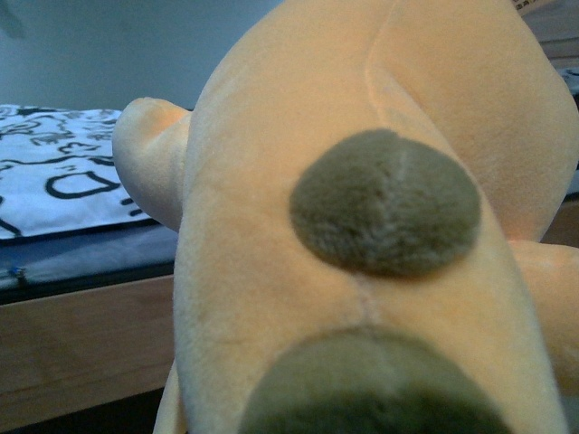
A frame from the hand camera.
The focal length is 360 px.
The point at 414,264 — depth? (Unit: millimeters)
The point at 414,264 sits about 66 mm away.
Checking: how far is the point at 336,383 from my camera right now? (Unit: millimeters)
The camera is 61 mm from the point at 336,383.
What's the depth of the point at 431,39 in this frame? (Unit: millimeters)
About 86 mm.
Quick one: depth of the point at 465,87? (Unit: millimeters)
Approximately 87 mm.
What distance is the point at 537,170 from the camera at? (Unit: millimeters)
94 mm or so.
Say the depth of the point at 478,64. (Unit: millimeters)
Maybe 87 mm.
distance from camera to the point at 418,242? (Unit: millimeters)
Around 65 mm.
